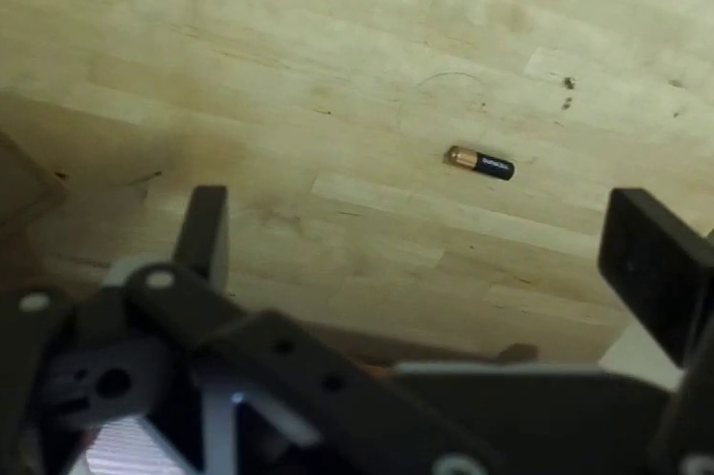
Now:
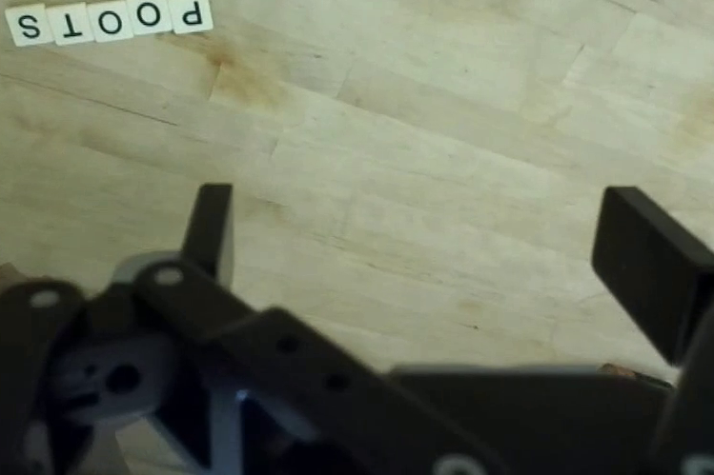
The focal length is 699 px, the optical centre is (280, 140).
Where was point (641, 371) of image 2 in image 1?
[484, 153]
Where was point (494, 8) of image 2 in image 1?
out of view
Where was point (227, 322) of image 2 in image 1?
on the gripper
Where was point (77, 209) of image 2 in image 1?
out of view
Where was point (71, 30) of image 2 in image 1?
out of view
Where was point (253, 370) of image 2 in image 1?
on the gripper
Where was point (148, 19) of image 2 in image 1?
out of view
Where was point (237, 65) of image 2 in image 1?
out of view
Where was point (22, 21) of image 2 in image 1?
out of view
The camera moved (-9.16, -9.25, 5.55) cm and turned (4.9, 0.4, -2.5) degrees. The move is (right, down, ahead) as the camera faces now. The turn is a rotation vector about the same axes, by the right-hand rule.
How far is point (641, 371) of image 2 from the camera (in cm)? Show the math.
In image 1: (484, 153)
Lens distortion: small
With the camera's turn undone = (484, 153) rotated by (-4.9, -0.4, 2.5) degrees = (478, 222)
Disparity in x = 478 − 641 = -163 px
Pixels from centre = 478 − 280 = 198 px
Depth = (focal length × move right − pixels from centre × move ahead) ÷ disparity = (699 × (-9.16) − 198 × 5.55) ÷ (-163) = (-6402.84 − 1098.9) ÷ (-163) = -7501.74 ÷ (-163) = 46.0 cm
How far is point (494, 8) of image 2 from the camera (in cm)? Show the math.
In image 1: out of view, so can't triangulate
Depth ≈ 33.4 cm
